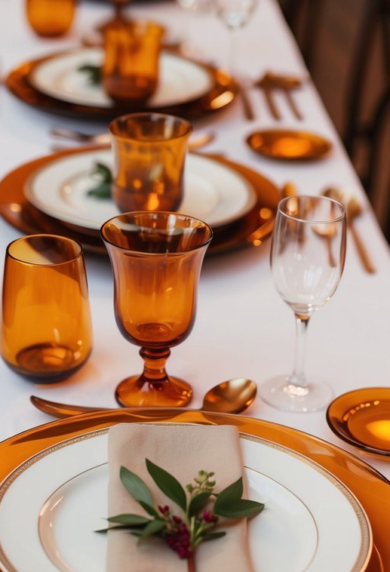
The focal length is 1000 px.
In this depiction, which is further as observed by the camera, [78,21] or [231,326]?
[78,21]

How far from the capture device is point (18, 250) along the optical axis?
943 mm

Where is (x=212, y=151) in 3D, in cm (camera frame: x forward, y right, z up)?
(151, 3, 20)

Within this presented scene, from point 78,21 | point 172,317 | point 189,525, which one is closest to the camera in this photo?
point 189,525

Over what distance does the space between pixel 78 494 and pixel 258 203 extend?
0.61m

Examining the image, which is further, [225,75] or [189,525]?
[225,75]

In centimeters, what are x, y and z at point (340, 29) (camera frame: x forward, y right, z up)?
(494, 71, 126)

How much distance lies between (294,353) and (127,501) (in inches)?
13.9

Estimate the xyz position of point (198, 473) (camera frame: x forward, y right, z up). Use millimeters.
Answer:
(758, 3, -143)

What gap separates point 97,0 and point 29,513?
5.93 feet

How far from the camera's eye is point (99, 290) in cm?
113

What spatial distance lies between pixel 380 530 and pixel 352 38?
4.32 meters

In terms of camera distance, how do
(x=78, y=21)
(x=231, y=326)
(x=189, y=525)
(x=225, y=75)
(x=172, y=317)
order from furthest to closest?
(x=78, y=21) → (x=225, y=75) → (x=231, y=326) → (x=172, y=317) → (x=189, y=525)

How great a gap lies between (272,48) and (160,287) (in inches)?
49.9

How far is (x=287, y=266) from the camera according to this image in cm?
94

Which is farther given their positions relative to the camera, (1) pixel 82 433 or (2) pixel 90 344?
(2) pixel 90 344

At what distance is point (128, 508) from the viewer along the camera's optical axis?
72 centimetres

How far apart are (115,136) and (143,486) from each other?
1.73 ft

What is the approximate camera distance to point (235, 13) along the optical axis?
185cm

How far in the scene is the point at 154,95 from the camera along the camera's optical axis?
1609 mm

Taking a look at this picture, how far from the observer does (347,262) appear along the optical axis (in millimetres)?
1215

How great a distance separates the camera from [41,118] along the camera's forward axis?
161 cm

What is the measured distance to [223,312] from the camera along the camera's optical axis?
1099 millimetres
